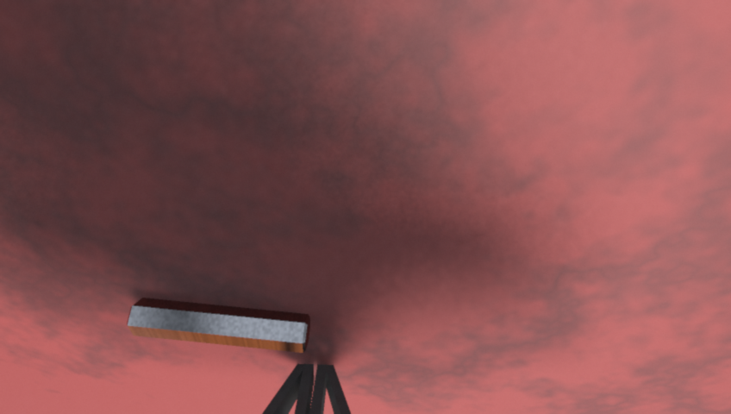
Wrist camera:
**is the camera less than 80 millimetres away from point (13,373)
Return a boolean.**
false

**Pick the nearer of point (52,88) and point (3,373). Tell me briefly.**
Of point (52,88) and point (3,373), the camera is closer to point (52,88).

**Find the depth of point (376,204). Tell me briefly.**
The depth of point (376,204) is 65 millimetres.

**I want to know how far point (490,402) is from the camera. Tell me briefly.**
From the viewpoint of this photo, point (490,402) is 108 millimetres away.

